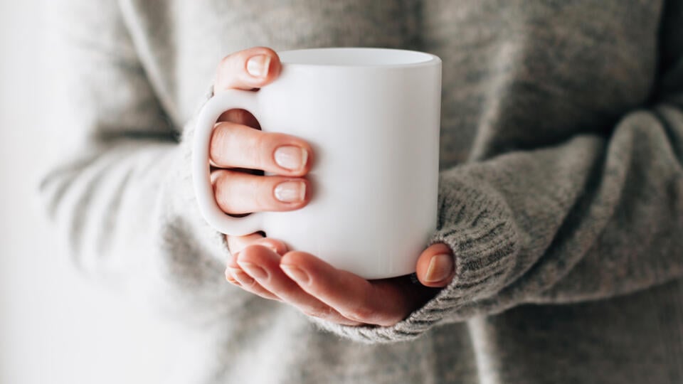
**Question:** Quick one: depth of the mug rim (m)?
**Answer:** 0.498

**Question:** distance the mug handle near (203, 163) and the mug rim near (358, 61)
Measure in m.
**Answer:** 0.104

**Question:** I want to know how far the white ceramic mug near (348, 155) is from the spot at pixel (602, 193). Measure in m.
**Answer:** 0.233

**Question:** depth from camera for the white ceramic mug near (348, 155)
Measure in m.
**Answer:** 0.437

**Question:** I need to know which of the spot at pixel (413, 201) and the spot at pixel (602, 193) is farther from the camera.
**Answer:** spot at pixel (602, 193)

**Question:** What depth does the camera see the mug handle at (m)?
**Answer:** 0.454

**Question:** Estimate the camera's range to the spot at pixel (344, 257). Measure in m.
**Answer:** 0.456

**Question:** Depth reading at the spot at pixel (230, 98) (m)?
**Answer:** 0.445

